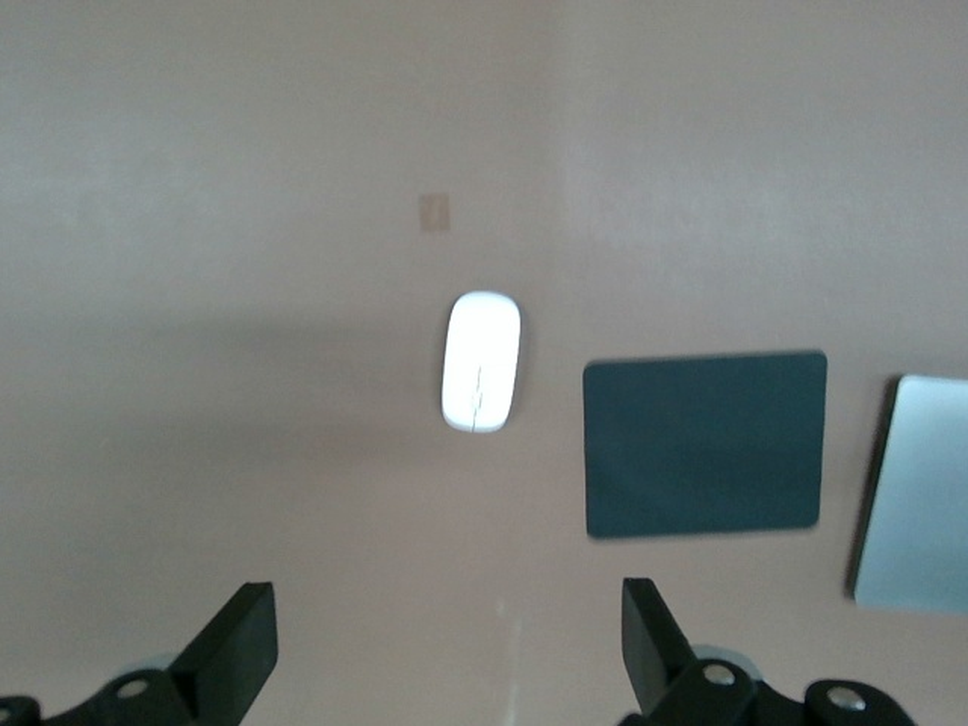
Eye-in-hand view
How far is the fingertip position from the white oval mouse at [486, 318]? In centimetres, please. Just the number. 32.8
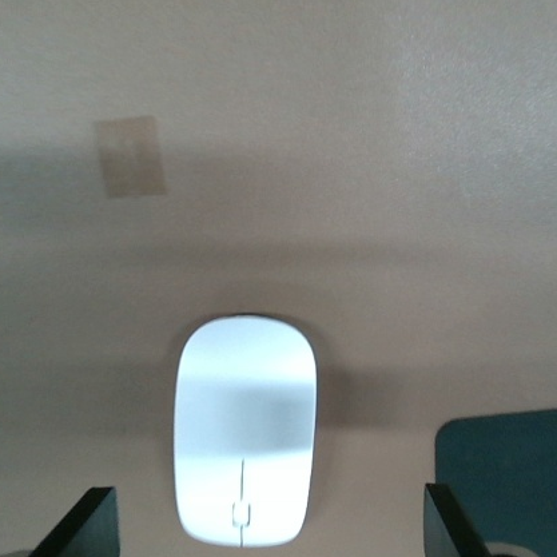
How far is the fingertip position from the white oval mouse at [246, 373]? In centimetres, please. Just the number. 6.2
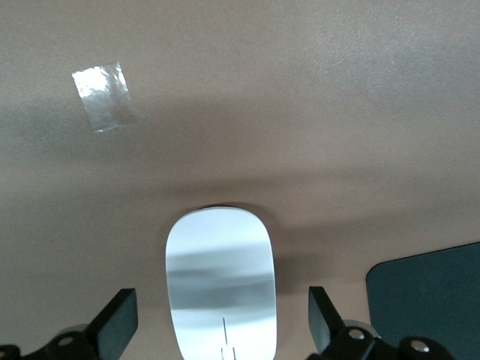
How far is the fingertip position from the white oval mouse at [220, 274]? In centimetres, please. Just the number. 1.4
